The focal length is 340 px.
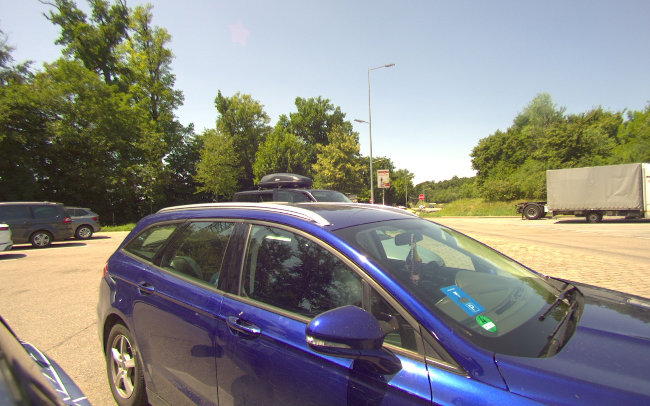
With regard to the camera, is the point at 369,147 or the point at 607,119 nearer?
the point at 369,147

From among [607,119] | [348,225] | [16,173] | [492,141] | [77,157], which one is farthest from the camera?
[492,141]

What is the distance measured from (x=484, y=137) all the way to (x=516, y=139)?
422 cm

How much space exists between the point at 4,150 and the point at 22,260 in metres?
16.1

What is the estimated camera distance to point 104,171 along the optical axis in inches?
975

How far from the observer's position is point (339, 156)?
77.6ft

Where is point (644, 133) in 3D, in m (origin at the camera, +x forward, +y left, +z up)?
(32.65, -31.36, 6.39)

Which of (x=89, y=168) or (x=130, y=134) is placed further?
(x=130, y=134)

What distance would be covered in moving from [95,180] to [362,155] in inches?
842

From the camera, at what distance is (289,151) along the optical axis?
116 feet

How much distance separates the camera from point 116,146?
999 inches

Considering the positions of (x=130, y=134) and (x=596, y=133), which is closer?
(x=130, y=134)

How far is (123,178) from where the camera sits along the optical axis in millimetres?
28139

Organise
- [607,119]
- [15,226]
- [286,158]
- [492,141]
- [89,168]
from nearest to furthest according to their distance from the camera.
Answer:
[15,226] < [89,168] < [286,158] < [607,119] < [492,141]

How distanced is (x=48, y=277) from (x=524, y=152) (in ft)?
166

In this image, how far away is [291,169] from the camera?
3494 centimetres

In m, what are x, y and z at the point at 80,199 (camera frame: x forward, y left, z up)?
(23.96, 17.02, 0.19)

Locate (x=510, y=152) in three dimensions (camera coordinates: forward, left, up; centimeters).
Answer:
(4444, -2506, 632)

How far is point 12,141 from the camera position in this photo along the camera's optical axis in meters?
20.9

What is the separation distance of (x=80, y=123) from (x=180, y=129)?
16.8 m

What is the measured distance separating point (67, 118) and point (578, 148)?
1851 inches

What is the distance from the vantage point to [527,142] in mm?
46529

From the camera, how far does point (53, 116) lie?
24606 mm
